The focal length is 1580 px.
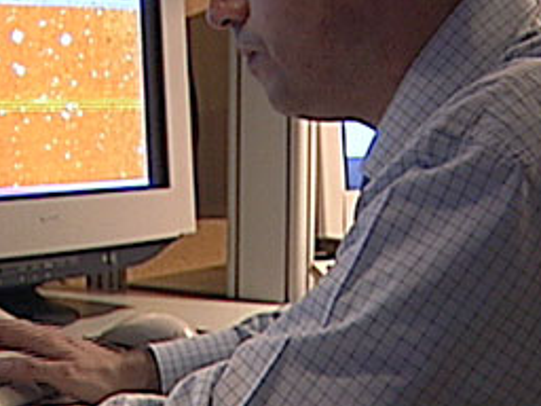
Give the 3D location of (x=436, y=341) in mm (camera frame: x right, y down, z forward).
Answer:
(95, 79, 917)

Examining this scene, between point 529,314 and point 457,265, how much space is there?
0.05 m

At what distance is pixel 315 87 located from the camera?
1.24 meters

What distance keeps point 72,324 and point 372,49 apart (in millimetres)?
617

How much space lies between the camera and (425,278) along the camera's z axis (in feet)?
3.05

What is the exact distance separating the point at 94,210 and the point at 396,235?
809 millimetres

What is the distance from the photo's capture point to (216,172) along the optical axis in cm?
202

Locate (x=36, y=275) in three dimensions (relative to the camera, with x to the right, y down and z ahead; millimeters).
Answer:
(-245, 77, 1653)

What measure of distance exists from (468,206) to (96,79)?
0.86 meters

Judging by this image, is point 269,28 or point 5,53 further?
point 5,53

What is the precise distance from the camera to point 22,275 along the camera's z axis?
1.64 meters

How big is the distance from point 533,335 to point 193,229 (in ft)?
3.12

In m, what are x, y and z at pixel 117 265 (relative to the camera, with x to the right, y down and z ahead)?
(-0.17, 0.07, 1.77)

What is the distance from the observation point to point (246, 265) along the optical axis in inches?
77.3

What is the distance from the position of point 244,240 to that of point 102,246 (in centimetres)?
28

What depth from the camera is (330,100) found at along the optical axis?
4.10ft

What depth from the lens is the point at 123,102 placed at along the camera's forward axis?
1.78 m

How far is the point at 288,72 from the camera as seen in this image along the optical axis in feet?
4.07

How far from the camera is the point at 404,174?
99 cm
